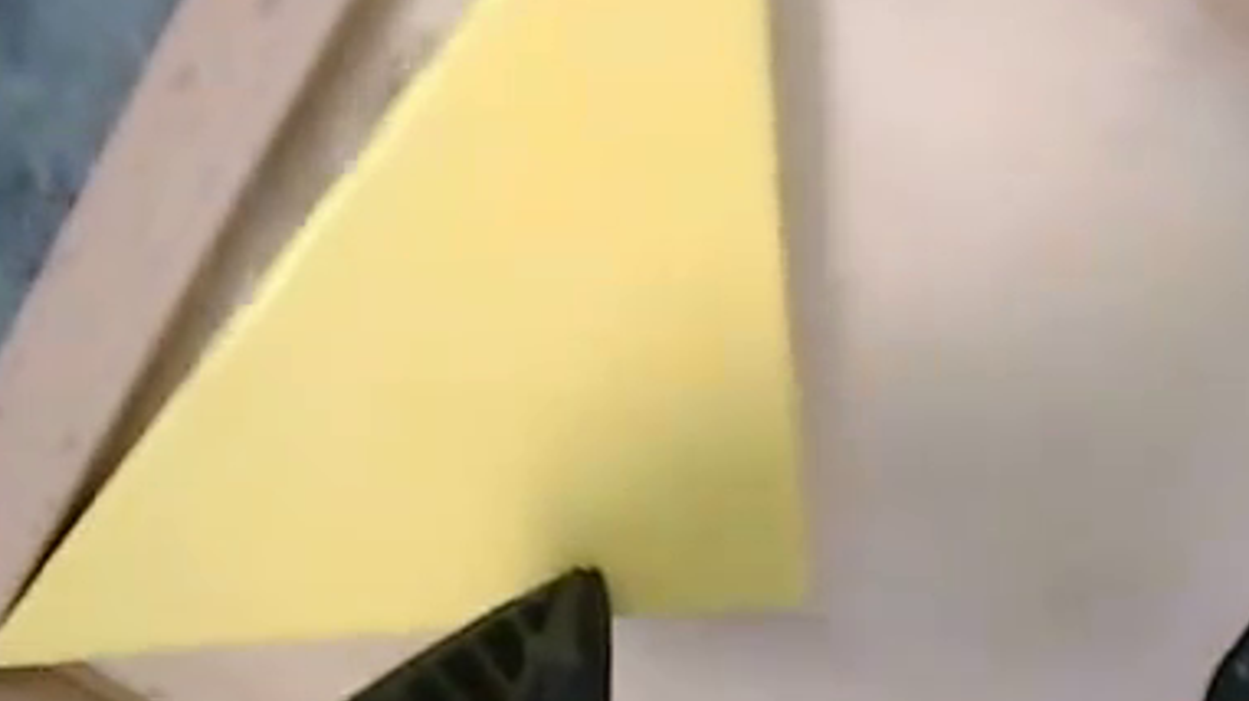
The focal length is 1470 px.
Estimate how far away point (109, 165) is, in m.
0.108
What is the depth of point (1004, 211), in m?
0.117
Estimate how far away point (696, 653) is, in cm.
13.3
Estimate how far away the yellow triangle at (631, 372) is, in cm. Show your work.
Physical size: about 4.2 cm
Edge pixels: (357, 164), (798, 499)
Apparent size = sqrt((798 - 357)^2 + (499 - 164)^2) = 554 px
Depth = focal length * physical size / apparent size = 1470 * 4.2 / 554 = 11.1 cm
